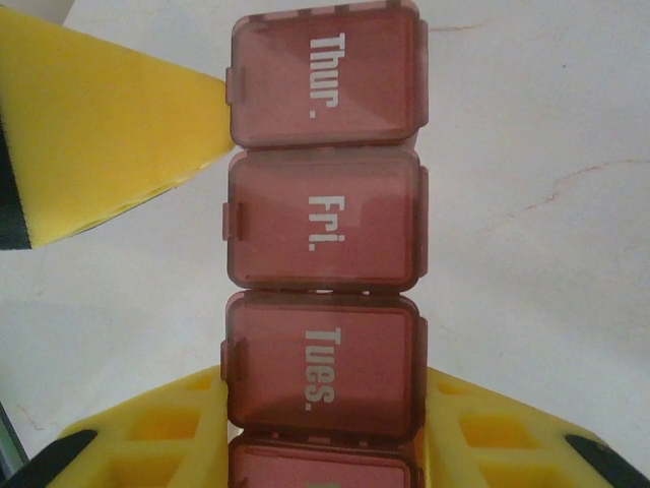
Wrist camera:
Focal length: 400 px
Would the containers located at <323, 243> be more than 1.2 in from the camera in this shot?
Yes
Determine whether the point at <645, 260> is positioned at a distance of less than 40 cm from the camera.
Yes
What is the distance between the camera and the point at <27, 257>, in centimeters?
Depth: 38.6 cm.
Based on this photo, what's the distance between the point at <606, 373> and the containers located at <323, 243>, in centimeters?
My estimate is 15.2 cm.
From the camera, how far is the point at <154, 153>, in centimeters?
Maybe 8.0 cm.
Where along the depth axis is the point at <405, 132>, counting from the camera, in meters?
Somewhere near 0.072 m.
